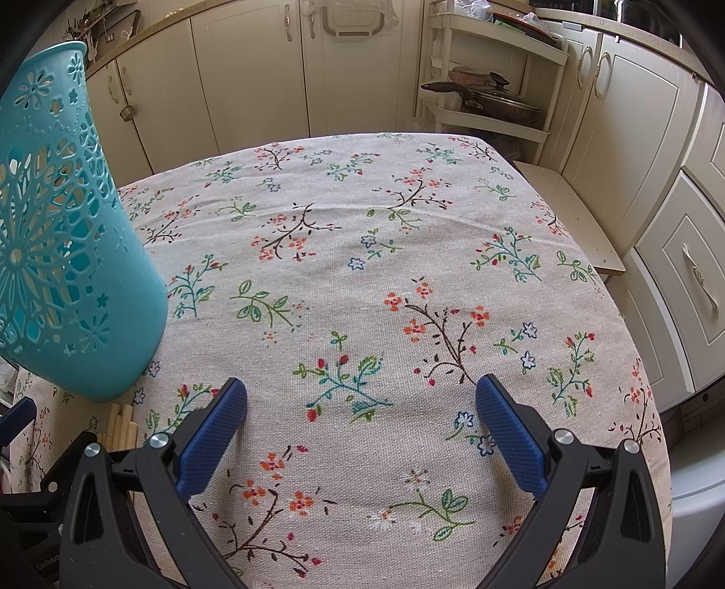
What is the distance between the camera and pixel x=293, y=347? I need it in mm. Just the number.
126
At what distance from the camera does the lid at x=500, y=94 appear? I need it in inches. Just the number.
20.9
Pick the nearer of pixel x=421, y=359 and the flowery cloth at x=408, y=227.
pixel x=421, y=359
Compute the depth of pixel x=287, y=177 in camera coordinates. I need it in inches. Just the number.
8.1
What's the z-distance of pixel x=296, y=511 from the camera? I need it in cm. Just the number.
8.5
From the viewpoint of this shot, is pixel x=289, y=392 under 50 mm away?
No.
